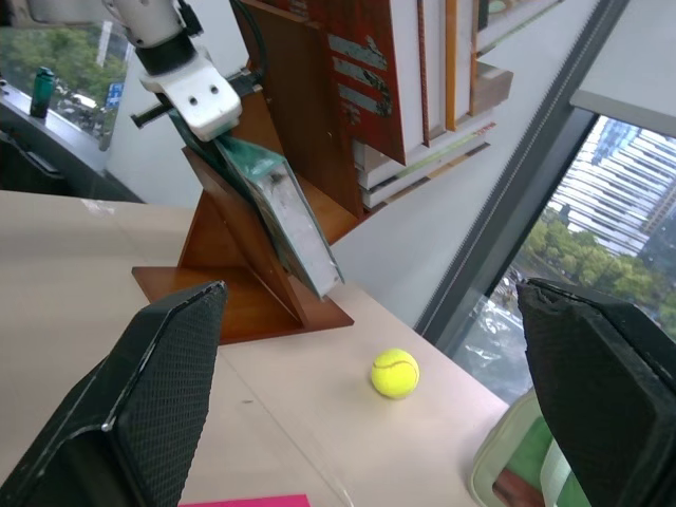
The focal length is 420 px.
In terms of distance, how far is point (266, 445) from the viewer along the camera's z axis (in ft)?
1.286

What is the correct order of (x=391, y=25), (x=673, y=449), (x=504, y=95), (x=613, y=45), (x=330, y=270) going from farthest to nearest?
(x=613, y=45), (x=504, y=95), (x=330, y=270), (x=391, y=25), (x=673, y=449)

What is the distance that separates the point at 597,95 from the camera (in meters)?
0.770

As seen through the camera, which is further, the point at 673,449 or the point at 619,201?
the point at 619,201

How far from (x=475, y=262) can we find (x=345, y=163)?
19.18 inches

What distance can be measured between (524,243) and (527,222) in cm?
5.8

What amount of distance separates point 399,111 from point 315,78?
0.126 metres

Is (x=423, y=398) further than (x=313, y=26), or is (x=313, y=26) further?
(x=423, y=398)

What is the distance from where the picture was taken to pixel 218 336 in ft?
0.326

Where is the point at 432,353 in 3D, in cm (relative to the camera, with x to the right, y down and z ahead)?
(16.9, 16.8, 70.2)

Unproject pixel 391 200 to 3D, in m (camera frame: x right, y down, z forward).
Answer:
(0.076, -0.069, 0.535)

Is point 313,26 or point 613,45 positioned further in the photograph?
point 613,45

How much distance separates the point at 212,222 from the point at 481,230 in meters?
0.549

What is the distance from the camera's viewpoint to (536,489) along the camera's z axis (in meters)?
0.401

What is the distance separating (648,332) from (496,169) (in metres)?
0.828

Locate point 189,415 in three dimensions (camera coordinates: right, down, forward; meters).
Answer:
(-0.027, 0.031, 0.079)

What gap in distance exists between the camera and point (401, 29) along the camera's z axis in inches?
12.27

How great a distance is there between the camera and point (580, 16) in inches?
30.46

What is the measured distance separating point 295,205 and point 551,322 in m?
0.310

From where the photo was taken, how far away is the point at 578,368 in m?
0.076

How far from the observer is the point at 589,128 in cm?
84.5

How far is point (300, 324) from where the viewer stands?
0.573 metres

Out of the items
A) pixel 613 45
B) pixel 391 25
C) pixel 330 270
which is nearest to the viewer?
pixel 391 25
